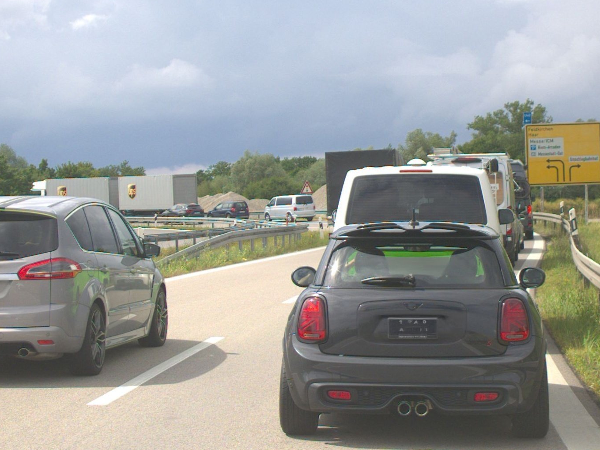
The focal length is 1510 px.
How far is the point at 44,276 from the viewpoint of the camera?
12.3 m

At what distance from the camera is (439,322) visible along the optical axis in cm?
933

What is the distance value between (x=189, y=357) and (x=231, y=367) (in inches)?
38.4

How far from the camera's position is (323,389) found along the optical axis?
30.7ft

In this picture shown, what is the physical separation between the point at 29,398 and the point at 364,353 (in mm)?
3676

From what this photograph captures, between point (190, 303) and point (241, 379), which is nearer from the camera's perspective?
point (241, 379)

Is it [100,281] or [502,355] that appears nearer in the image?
[502,355]

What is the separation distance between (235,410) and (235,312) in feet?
33.3

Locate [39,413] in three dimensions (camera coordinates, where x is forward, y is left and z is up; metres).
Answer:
(11.47, 1.99, -1.42)

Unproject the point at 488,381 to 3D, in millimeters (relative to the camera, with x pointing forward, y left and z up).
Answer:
(9261, -1150, -950)

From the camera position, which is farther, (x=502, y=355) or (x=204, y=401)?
(x=204, y=401)

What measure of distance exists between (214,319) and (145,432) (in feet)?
32.3

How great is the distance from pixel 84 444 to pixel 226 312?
1172 cm

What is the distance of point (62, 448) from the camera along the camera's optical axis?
9491 mm

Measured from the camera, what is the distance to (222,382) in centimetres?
1312

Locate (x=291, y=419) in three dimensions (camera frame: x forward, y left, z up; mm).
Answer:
(9719, 58, -1240)

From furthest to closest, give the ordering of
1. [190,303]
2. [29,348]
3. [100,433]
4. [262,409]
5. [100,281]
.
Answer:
[190,303], [100,281], [29,348], [262,409], [100,433]

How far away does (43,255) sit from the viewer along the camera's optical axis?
40.2ft

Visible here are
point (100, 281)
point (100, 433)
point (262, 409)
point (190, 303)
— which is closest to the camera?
point (100, 433)

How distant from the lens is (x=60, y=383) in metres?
13.0

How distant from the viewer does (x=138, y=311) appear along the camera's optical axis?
1478 cm

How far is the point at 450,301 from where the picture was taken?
9.40 meters

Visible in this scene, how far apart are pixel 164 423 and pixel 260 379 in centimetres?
274
